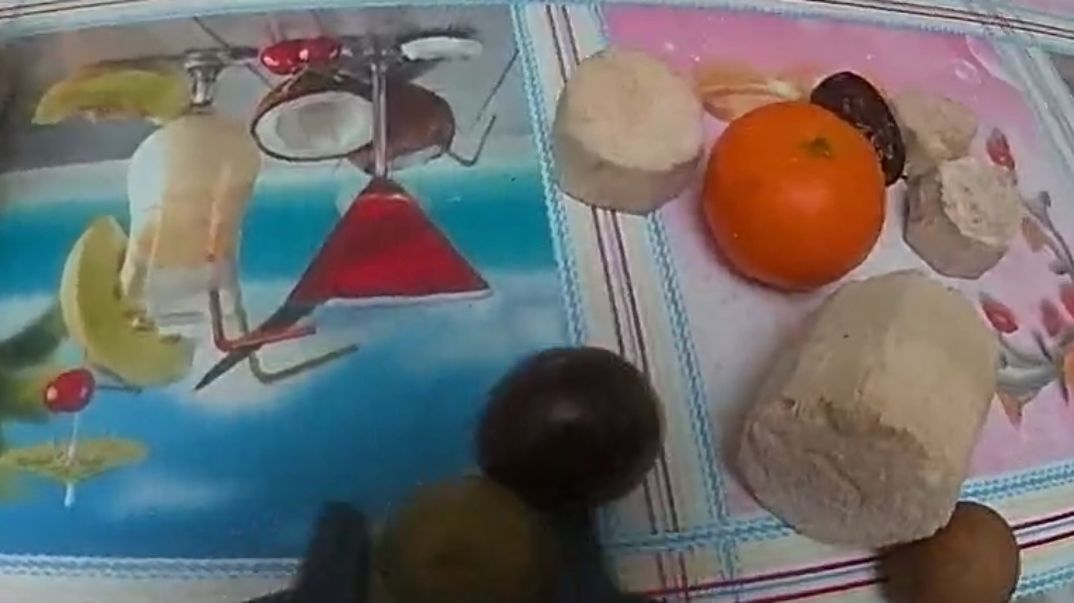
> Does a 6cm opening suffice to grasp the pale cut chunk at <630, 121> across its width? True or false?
true
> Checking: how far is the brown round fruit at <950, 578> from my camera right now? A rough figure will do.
around 11cm
